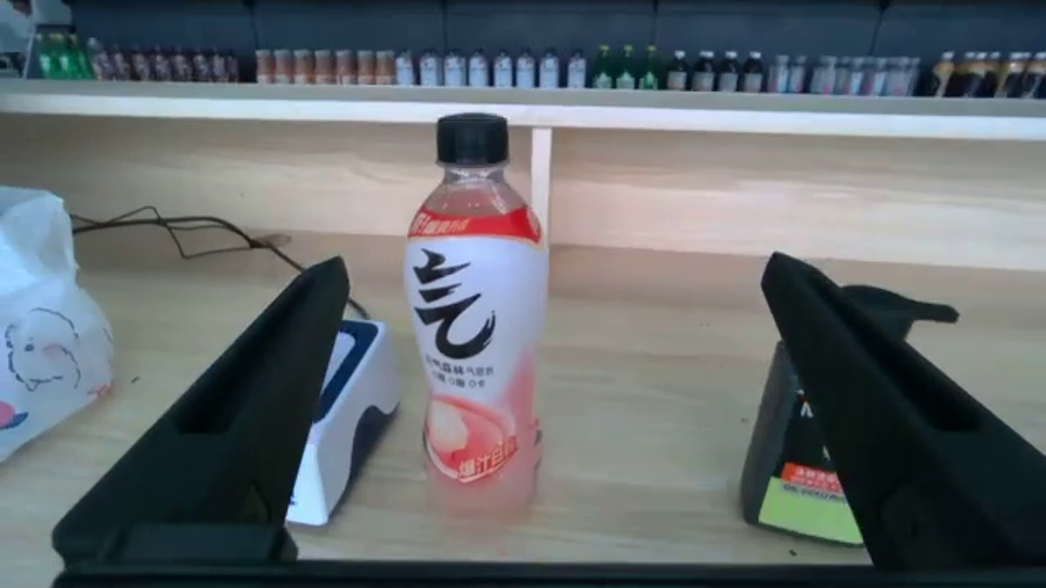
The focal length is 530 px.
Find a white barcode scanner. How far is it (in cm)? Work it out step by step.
Position in the image: (344, 415)
Edges: (323, 525), (381, 323)
Apparent size = √((381 − 323)² + (525 − 323)²) = 210 px
True size ≈ 12.2 cm
Depth = focal length × true size ÷ apparent size = 530 × 12.2 ÷ 210 = 30.8 cm
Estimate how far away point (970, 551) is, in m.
0.065
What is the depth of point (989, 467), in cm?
7.0
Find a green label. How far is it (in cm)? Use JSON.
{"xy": [804, 510], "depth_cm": 27.3}
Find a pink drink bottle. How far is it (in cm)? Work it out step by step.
Position in the image: (476, 327)
Edges: (411, 307), (545, 307)
Apparent size = 545 − 411 = 134 px
True size ≈ 6.0 cm
Depth = focal length × true size ÷ apparent size = 530 × 6.0 ÷ 134 = 23.7 cm
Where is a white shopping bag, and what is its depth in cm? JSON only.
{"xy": [41, 327], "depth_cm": 35.8}
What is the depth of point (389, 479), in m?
0.323
